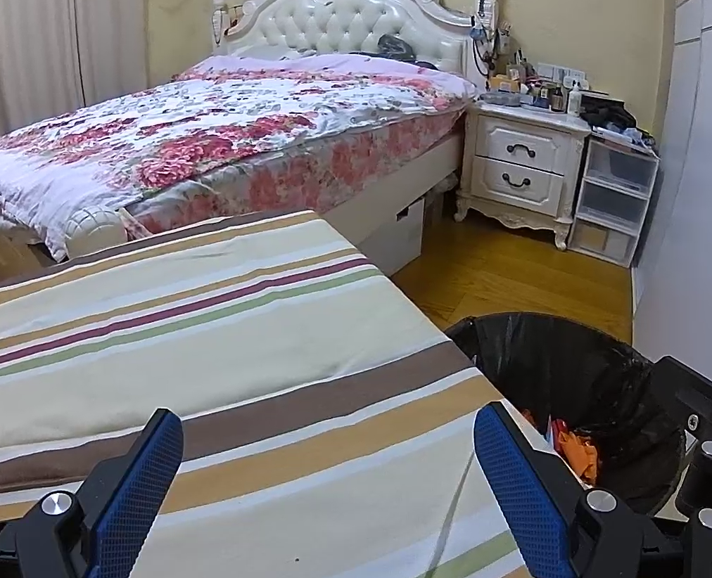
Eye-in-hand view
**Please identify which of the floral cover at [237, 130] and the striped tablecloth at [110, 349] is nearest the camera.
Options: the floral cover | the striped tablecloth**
the striped tablecloth

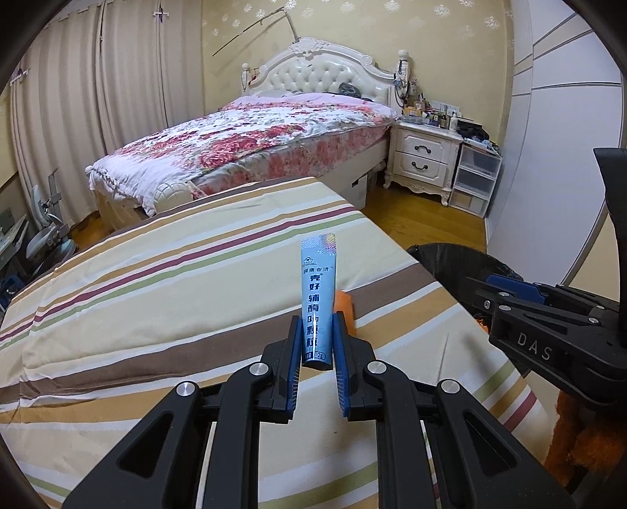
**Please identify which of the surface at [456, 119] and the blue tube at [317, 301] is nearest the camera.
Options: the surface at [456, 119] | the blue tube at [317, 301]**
the blue tube at [317, 301]

